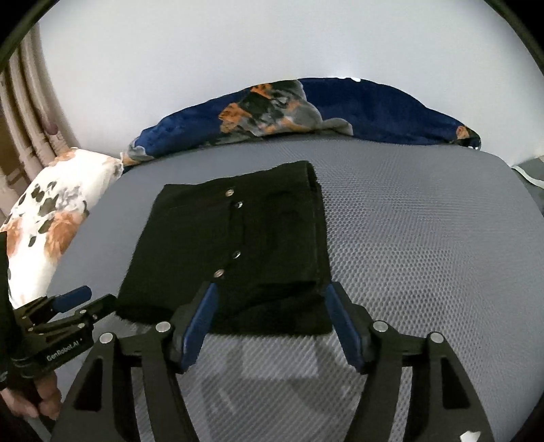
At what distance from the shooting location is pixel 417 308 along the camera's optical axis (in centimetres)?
16.5

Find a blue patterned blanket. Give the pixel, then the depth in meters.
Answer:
(306, 112), 0.369 meters

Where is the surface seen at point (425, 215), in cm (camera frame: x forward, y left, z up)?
(23.5, -21.8, 2.2)

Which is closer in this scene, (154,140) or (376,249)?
(376,249)

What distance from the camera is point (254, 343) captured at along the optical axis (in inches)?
7.11

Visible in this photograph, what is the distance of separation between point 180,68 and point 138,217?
416 mm

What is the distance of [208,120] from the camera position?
16.74 inches

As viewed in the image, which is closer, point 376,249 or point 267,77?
point 376,249

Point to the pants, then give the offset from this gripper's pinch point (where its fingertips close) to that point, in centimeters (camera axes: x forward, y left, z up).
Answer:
[238,244], offset (9.4, 3.6, 2.1)

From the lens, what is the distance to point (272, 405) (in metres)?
0.137

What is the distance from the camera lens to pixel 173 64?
393 mm

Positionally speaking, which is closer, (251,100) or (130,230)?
(130,230)

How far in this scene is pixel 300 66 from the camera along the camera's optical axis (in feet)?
1.224

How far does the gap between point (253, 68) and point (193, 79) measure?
0.553ft

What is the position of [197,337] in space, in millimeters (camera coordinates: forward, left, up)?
(76, 31, -45)

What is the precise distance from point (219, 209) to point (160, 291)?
12.4cm

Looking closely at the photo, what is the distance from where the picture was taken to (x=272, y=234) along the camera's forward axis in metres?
0.215

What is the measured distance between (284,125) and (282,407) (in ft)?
1.512

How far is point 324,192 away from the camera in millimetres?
301
